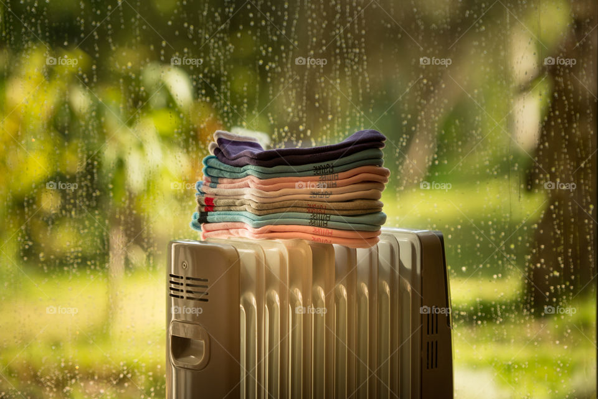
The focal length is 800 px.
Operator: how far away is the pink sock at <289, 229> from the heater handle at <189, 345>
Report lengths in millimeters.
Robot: roughly 170 mm
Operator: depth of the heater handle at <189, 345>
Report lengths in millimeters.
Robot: roughly 876 mm
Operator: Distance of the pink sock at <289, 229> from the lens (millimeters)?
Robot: roughly 902 mm
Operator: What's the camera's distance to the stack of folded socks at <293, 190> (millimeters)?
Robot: roughly 894 mm
